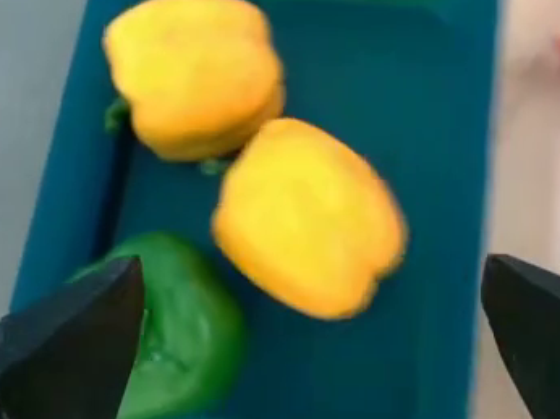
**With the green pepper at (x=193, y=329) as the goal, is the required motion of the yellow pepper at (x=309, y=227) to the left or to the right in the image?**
left

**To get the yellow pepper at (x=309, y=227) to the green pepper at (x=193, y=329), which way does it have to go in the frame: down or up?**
down

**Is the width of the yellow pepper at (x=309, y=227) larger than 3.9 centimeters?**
Yes

